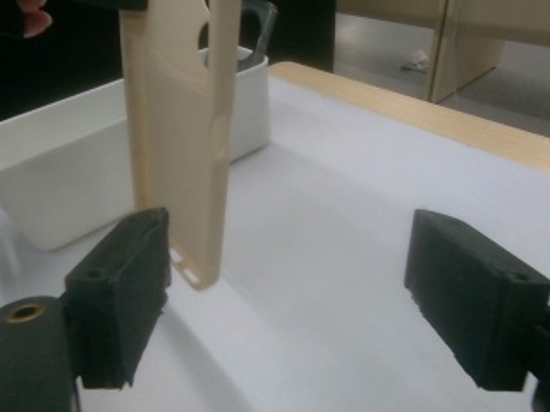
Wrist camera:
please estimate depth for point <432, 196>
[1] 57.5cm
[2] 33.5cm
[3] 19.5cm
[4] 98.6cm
2
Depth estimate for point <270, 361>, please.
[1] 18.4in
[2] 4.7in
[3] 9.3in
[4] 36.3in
3
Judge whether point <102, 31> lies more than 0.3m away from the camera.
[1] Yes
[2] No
1
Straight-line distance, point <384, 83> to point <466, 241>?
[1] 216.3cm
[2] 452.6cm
1
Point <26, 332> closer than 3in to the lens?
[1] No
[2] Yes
2
